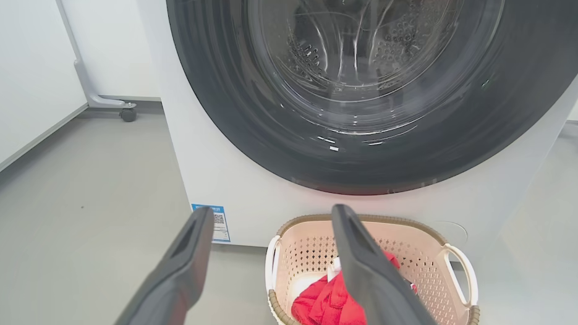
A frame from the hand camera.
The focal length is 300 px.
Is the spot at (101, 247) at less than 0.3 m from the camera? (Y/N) N
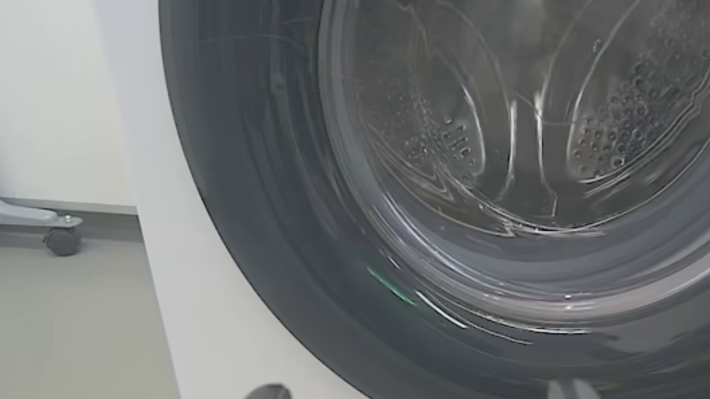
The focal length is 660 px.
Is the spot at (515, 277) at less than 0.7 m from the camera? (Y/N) Y
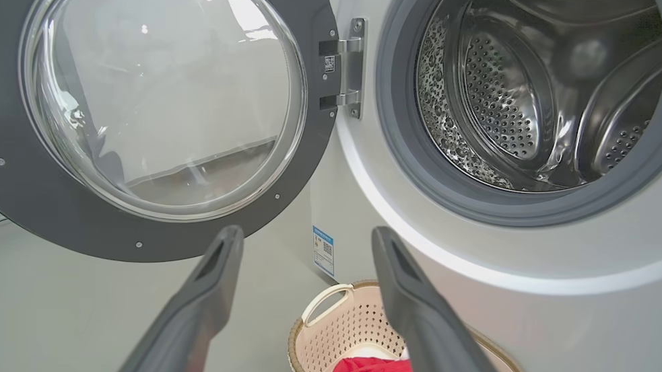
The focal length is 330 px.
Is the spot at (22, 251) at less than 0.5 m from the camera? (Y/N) N
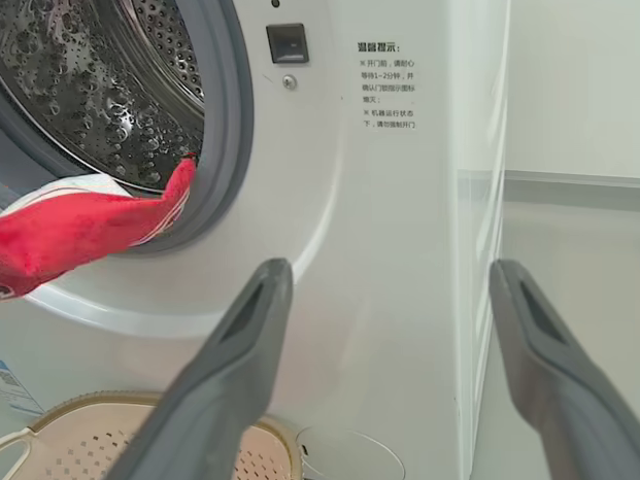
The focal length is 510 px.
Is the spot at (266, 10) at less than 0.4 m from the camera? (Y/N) Y
